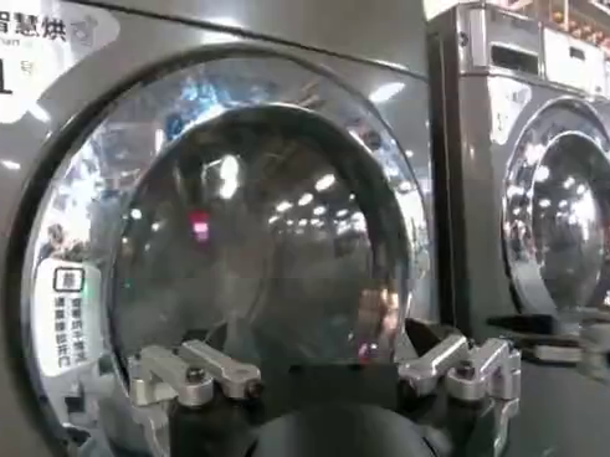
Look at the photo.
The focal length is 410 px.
Question: Tell me the distance from the viewpoint to point (19, 301). Answer in centimeters.
Answer: 37.4

Question: What distance is point (439, 224) from the camera at? Answer in centimeters.
Answer: 77.0

Question: Estimate the camera's range to the door at (250, 222). Answer in centimeters. It may not be in the frame, in which case answer can't see it.
Answer: 52.4

